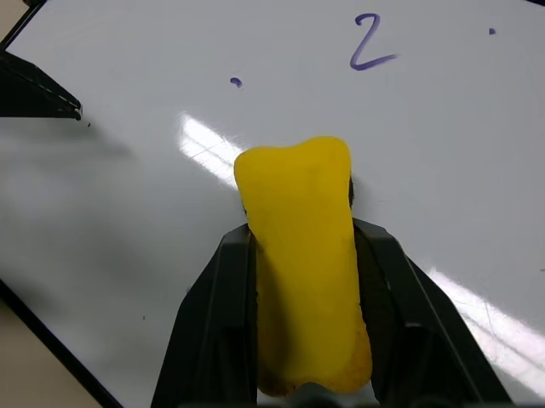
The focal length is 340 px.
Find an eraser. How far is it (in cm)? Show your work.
Pixel: (305, 263)
Edges: (290, 147), (315, 382)
Apparent size = √((315 - 290)² + (382 - 147)²) = 236 px
Real size ≈ 6.4 cm
Distance from the camera = focal length × real size / apparent size = 340 × 6.4 / 236 = 9.2 cm
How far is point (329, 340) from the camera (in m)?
0.08
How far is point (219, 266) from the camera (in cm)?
7.4
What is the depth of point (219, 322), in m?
0.06
